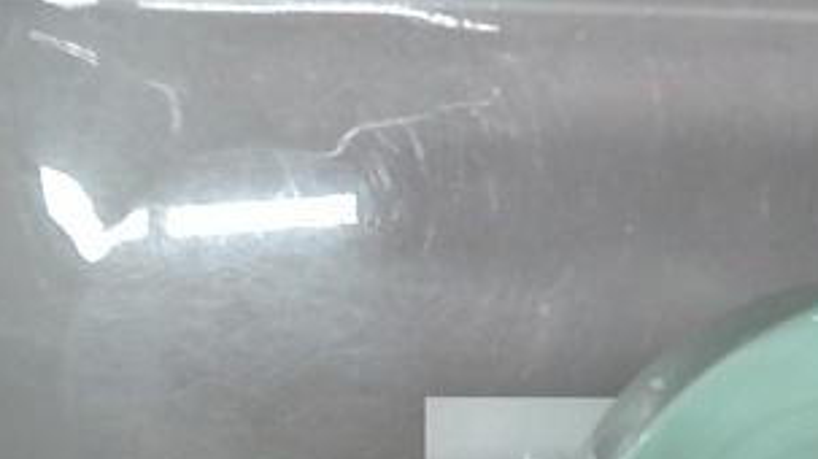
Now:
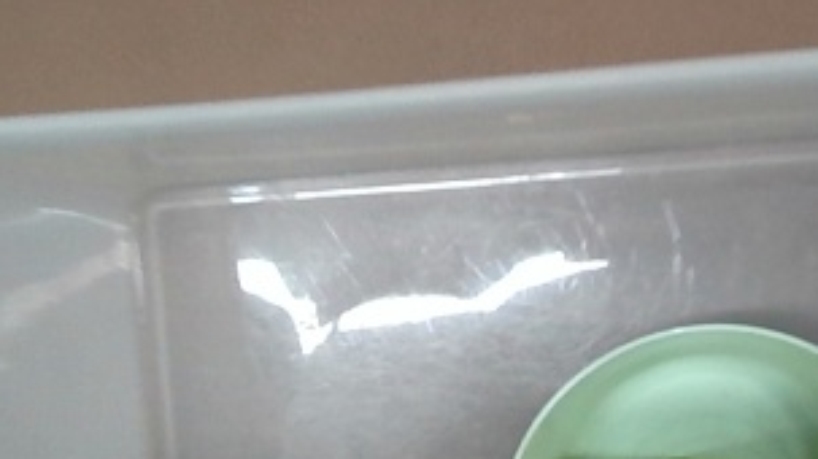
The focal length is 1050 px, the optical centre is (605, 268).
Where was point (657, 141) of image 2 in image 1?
out of view
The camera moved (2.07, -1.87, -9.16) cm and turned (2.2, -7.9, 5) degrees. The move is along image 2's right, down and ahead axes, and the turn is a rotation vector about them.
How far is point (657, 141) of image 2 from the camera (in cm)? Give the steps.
Same point in image 1: out of view, so can't triangulate
Estimated depth ~ 30.8 cm
